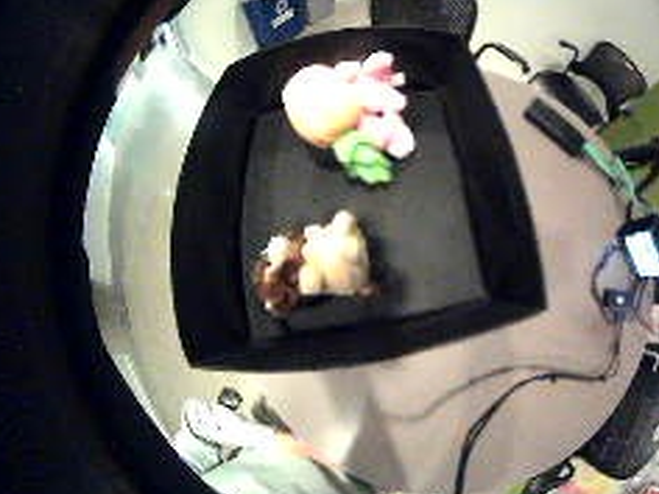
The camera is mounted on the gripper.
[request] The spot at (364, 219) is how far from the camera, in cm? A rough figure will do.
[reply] Its depth is about 31 cm.
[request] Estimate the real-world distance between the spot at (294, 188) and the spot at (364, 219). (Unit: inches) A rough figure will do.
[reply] Around 5 in, point to point.
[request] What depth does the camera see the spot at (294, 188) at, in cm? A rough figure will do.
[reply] About 35 cm.
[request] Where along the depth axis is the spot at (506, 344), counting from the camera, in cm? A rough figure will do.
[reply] Approximately 24 cm.
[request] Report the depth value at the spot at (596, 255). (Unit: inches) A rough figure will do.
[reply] Roughly 8 in from the viewpoint.
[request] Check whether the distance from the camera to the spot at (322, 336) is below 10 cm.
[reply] No.
